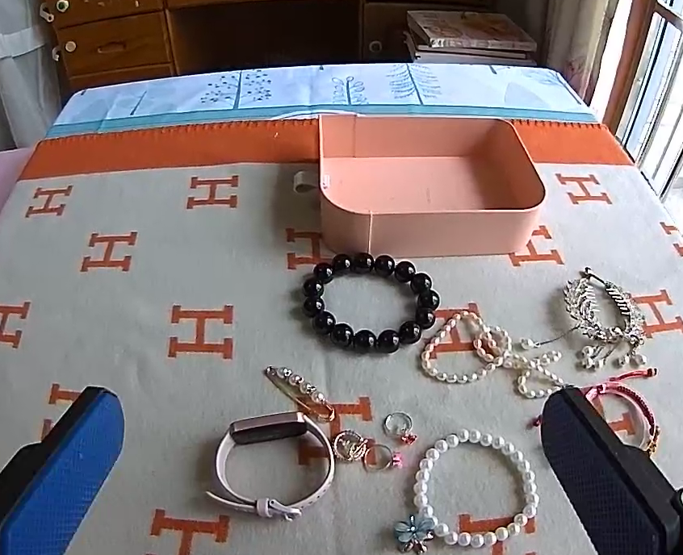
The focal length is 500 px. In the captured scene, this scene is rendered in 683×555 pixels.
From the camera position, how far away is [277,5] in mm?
1279

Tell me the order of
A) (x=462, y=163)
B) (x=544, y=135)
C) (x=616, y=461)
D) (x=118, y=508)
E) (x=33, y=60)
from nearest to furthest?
(x=616, y=461) < (x=118, y=508) < (x=462, y=163) < (x=544, y=135) < (x=33, y=60)

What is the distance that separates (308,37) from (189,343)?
1.31 meters

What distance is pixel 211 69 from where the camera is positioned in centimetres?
137.5

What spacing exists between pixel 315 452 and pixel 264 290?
12.7 centimetres

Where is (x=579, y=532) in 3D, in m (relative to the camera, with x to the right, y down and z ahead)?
(0.139, 0.150, 0.238)

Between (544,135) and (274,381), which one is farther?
(544,135)

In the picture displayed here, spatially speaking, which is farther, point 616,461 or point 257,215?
point 257,215

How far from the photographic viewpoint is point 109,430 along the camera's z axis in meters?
0.10

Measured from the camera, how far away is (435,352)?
0.32 metres

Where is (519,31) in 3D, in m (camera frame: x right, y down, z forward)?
(0.393, -0.531, 0.936)

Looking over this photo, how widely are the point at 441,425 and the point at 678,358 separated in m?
0.20

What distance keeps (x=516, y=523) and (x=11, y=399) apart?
337 millimetres

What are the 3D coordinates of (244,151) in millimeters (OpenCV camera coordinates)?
(-94, -122, 463)

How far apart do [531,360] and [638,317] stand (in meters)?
0.10

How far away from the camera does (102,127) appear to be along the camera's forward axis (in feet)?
1.66

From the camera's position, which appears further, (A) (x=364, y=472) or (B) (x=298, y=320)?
(B) (x=298, y=320)

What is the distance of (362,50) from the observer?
117.5cm

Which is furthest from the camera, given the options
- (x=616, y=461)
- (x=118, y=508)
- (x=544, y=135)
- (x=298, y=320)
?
(x=544, y=135)

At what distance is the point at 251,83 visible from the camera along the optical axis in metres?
0.56

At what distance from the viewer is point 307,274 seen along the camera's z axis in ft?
1.20

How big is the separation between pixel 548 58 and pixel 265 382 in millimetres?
854

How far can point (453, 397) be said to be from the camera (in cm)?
30.0
